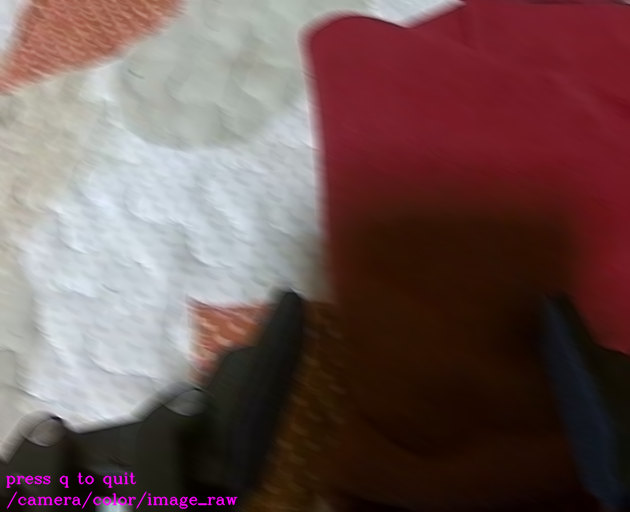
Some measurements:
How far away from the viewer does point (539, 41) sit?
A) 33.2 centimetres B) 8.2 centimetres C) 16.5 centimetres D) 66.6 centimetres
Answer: C) 16.5 centimetres
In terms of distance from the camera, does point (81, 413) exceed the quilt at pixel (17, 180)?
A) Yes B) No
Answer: B) No
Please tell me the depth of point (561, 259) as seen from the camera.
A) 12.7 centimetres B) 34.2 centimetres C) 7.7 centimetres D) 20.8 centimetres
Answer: A) 12.7 centimetres
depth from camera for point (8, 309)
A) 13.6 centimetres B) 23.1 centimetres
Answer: A) 13.6 centimetres
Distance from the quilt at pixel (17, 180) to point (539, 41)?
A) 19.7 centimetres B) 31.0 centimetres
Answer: A) 19.7 centimetres
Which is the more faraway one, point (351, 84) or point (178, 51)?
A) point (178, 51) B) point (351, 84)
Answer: A) point (178, 51)
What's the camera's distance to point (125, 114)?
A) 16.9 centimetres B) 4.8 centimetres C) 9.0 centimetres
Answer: A) 16.9 centimetres
